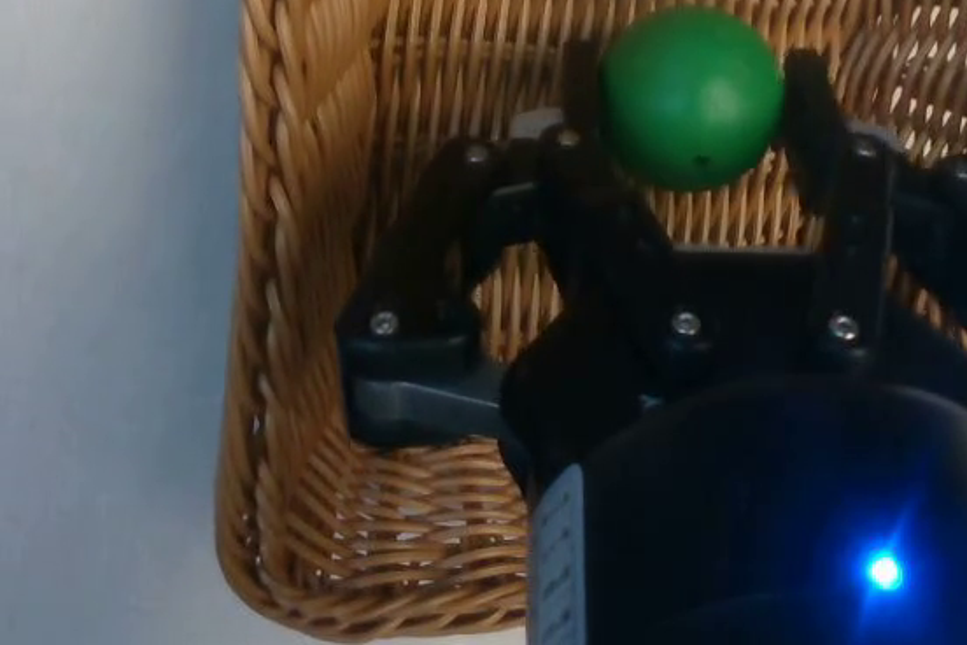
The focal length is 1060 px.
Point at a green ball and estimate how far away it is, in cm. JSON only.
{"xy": [692, 97], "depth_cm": 21.0}
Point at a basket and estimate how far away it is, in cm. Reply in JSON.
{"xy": [316, 153], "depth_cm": 23.3}
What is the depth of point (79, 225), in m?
0.281
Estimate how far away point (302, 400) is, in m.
0.262
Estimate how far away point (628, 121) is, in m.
0.216
